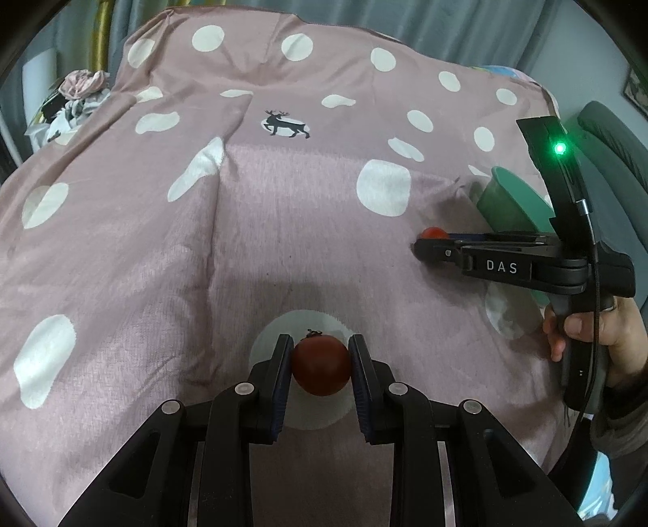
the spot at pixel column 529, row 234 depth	5.9 in
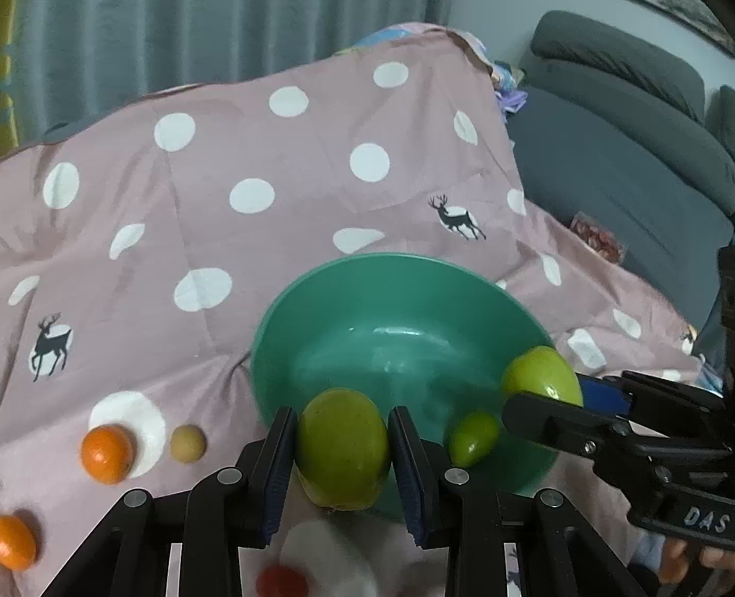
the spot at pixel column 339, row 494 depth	3.5 in
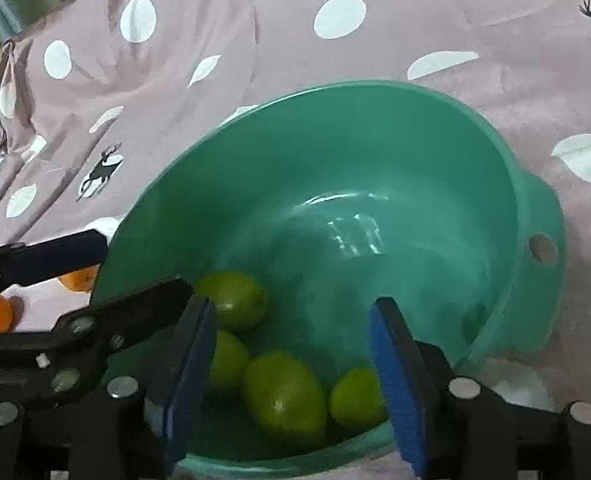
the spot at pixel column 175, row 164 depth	9.6 in
